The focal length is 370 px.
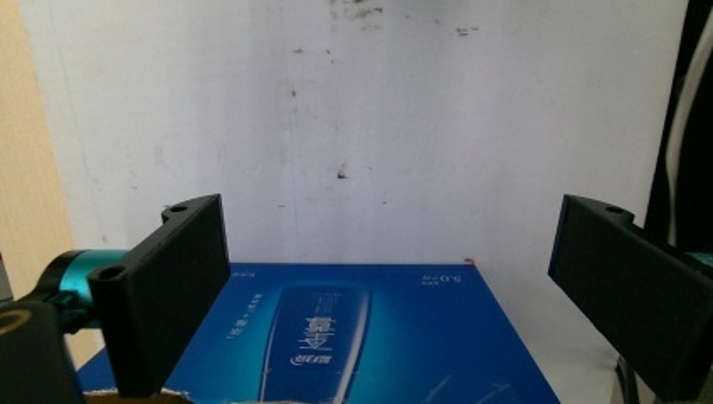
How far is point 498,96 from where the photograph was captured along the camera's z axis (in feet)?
0.934

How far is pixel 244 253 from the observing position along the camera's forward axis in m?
0.323

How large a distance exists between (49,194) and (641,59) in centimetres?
49.7

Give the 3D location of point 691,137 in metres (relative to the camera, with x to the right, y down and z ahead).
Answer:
(0.268, -0.052, 0.290)

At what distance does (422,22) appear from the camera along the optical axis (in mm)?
273

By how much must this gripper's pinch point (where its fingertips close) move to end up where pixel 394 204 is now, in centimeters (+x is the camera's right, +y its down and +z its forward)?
(2.2, -0.5, 19.5)

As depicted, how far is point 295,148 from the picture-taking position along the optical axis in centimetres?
29.9

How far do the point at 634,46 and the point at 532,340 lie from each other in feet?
0.850

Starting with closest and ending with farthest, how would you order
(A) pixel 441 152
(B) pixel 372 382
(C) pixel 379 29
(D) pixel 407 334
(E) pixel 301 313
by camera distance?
(B) pixel 372 382
(D) pixel 407 334
(E) pixel 301 313
(C) pixel 379 29
(A) pixel 441 152

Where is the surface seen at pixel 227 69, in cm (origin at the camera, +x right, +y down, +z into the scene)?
(-10.1, -10.4, 28.5)

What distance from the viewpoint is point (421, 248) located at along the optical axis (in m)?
0.317

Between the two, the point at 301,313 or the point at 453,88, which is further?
the point at 453,88

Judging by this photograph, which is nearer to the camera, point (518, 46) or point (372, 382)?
point (372, 382)

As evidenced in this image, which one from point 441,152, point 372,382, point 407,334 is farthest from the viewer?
point 441,152

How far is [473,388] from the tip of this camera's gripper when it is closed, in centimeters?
11.6

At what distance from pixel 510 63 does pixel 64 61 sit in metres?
0.349

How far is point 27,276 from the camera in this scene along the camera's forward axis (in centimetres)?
33.6

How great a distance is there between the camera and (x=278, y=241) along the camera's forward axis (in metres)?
0.319

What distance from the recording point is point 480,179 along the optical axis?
0.988ft

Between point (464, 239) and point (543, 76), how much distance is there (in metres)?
0.143

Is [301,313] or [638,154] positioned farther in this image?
[638,154]

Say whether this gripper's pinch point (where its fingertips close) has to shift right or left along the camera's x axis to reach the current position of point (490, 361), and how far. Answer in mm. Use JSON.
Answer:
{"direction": "right", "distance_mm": 63}

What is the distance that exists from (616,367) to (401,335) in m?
0.265

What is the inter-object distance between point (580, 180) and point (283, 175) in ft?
0.808

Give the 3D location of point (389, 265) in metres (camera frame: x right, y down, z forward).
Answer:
(0.028, 0.055, 0.318)

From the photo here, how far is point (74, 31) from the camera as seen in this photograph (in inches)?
11.07

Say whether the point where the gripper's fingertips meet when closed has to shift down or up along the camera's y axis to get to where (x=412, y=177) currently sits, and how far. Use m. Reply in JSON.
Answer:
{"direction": "up", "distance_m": 0.028}
